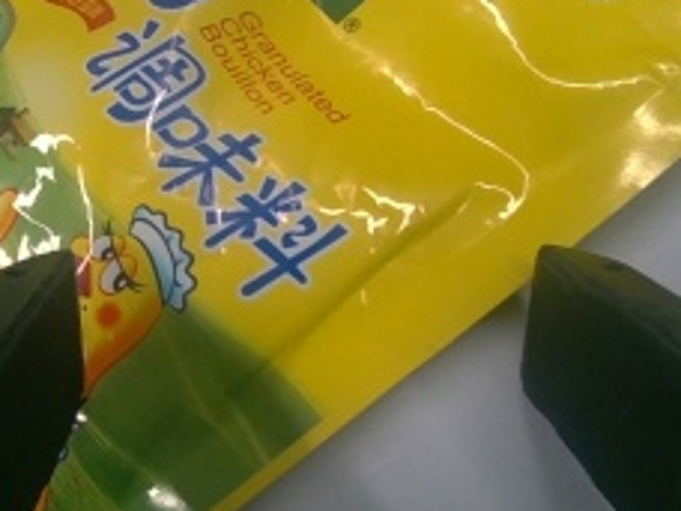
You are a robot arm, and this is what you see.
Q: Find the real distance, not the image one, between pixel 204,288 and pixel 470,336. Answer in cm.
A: 4 cm
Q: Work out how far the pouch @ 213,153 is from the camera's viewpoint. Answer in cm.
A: 11 cm
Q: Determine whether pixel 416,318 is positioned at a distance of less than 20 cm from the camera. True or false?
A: true
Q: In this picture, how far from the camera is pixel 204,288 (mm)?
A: 106 mm
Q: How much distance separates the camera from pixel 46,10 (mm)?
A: 129 mm
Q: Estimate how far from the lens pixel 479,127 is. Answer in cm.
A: 11 cm
